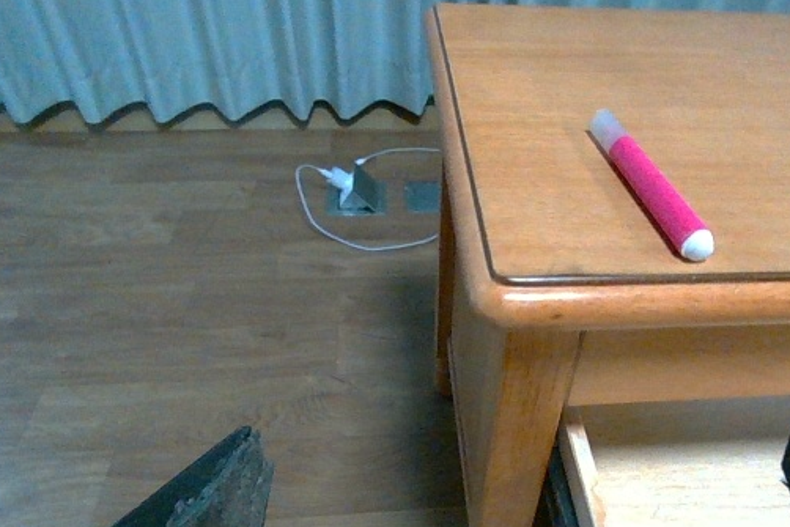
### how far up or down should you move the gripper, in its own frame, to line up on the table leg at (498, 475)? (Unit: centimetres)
20 down

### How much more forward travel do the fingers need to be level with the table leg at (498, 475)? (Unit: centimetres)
21

